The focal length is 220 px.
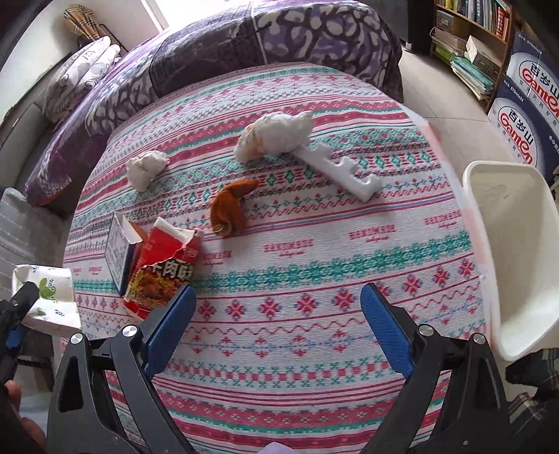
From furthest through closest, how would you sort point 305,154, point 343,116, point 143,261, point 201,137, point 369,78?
1. point 369,78
2. point 201,137
3. point 343,116
4. point 305,154
5. point 143,261

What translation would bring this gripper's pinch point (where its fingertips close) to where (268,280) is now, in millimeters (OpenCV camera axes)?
(-10, 5, 39)

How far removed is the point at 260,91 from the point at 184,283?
0.884 feet

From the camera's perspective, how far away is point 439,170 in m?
0.164

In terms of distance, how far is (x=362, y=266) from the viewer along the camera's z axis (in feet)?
0.511

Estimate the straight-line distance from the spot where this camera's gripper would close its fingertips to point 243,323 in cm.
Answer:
5.7

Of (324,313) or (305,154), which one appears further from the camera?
(305,154)

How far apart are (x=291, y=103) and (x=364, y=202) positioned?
0.158 metres

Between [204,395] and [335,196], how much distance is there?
21.4cm

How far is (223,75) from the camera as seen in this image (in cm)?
32.5

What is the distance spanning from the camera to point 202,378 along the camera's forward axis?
5.71 inches

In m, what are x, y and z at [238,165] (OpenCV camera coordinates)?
(-0.044, -0.067, 0.220)

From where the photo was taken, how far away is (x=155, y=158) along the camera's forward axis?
222mm

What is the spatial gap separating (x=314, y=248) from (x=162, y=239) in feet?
0.415

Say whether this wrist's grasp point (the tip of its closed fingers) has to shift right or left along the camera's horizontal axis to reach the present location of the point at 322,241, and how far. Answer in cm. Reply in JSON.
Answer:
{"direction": "right", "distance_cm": 3.3}

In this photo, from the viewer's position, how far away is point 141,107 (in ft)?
1.279

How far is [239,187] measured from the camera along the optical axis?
7.15 inches

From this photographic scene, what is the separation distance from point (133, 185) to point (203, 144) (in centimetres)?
11.0

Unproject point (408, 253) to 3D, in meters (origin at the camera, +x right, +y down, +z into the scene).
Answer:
(0.103, 0.020, 0.150)

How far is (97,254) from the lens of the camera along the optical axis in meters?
0.230

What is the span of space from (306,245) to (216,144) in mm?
166

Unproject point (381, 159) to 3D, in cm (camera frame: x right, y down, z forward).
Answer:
(9.9, -6.7, 18.5)

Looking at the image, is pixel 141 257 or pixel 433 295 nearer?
pixel 433 295

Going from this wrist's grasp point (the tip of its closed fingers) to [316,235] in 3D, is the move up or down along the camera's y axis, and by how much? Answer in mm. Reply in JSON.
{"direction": "up", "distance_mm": 30}

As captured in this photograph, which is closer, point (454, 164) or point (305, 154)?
point (305, 154)

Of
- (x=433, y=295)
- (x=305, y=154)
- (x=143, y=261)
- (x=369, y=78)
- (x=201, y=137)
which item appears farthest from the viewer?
(x=369, y=78)

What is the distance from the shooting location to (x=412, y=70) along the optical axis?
616 mm
